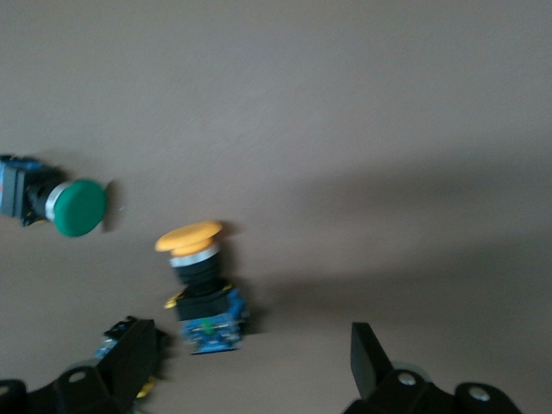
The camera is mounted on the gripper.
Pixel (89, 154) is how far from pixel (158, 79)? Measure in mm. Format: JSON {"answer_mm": 72}
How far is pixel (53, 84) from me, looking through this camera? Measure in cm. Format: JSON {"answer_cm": 22.6}
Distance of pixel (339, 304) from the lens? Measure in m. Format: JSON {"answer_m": 0.213}
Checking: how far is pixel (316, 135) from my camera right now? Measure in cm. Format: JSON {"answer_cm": 20.0}
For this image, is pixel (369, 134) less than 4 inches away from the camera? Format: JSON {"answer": false}
